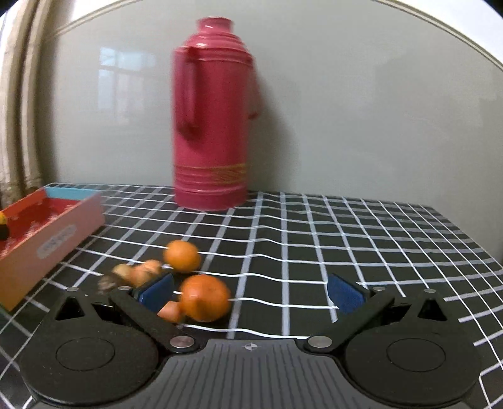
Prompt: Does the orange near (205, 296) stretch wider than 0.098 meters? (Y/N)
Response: N

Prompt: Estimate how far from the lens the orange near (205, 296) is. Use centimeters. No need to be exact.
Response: 18 centimeters

